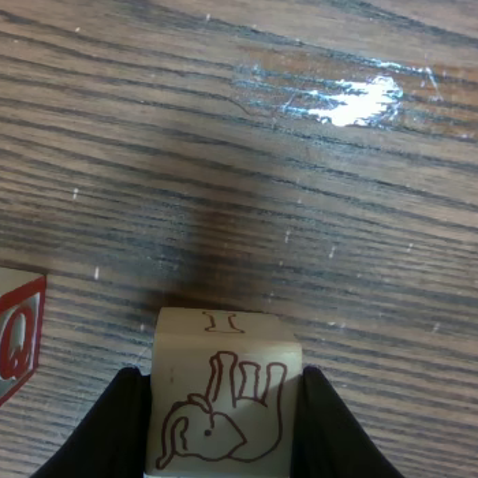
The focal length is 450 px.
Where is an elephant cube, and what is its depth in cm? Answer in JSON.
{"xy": [228, 355], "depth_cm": 8.2}
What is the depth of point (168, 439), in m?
0.082
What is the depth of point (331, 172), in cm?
11.8
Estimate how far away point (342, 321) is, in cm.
12.2
